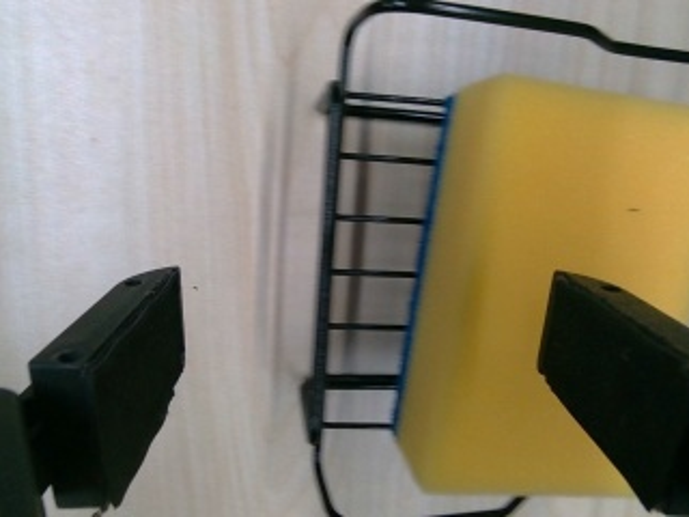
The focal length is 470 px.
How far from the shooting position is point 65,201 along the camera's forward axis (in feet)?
0.517

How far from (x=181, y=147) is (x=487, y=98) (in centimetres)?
10.3

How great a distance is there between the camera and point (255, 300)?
0.178 meters

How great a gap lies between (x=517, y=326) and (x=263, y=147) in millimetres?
103

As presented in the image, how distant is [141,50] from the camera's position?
0.501 feet

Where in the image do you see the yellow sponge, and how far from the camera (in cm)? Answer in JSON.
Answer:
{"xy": [502, 272], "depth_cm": 11.9}

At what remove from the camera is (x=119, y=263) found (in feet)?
0.543

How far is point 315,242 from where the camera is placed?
0.178 meters

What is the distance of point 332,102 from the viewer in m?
0.163

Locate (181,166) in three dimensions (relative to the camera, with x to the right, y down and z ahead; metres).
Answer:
(-0.058, -0.033, 0.163)

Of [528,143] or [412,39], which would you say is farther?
[412,39]

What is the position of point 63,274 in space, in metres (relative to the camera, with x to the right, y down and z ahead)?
(-0.102, 0.006, 0.162)

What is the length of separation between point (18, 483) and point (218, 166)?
0.133 meters

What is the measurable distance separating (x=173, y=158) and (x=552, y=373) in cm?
13.5

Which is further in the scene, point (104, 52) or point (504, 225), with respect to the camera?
point (104, 52)

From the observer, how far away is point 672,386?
0.066 meters

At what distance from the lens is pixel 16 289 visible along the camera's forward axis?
16.0 centimetres

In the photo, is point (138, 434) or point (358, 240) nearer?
point (138, 434)
